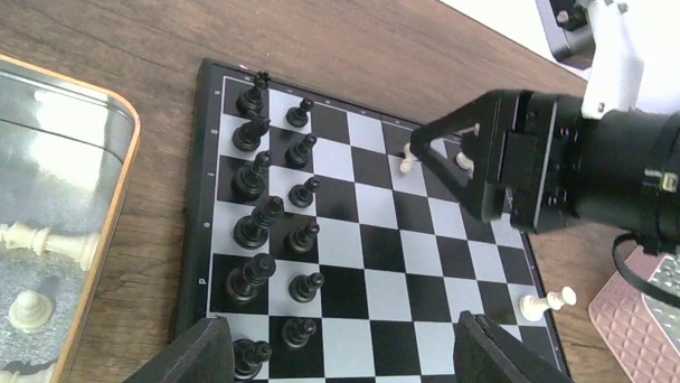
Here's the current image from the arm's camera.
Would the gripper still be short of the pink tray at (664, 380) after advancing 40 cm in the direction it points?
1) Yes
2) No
2)

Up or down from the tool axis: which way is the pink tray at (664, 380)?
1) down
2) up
1)

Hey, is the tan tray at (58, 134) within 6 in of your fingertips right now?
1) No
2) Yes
1)

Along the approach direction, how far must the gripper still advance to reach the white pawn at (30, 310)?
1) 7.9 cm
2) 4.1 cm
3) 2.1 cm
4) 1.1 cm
1)

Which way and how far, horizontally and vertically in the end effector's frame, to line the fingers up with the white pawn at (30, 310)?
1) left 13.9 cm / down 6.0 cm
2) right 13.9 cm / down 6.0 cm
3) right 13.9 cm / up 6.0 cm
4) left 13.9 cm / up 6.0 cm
1)

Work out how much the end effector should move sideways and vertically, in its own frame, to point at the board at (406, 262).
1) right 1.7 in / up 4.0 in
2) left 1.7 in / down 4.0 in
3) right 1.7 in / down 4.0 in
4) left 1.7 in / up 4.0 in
3)

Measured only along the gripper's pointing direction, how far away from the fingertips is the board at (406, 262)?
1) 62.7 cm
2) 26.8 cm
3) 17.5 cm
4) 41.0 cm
3)

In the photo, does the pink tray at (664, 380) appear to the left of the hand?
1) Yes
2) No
2)

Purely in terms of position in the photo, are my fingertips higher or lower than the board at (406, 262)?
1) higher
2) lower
2)

